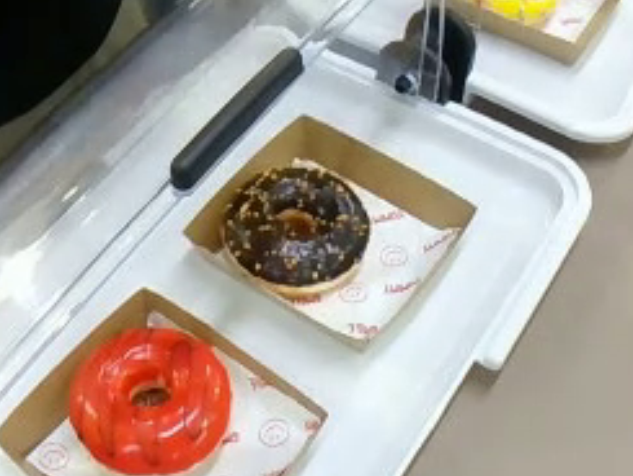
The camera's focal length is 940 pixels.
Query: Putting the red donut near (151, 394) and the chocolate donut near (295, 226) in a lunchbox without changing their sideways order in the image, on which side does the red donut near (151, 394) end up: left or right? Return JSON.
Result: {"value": "left"}
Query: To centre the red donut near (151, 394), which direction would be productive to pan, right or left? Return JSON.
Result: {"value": "left"}
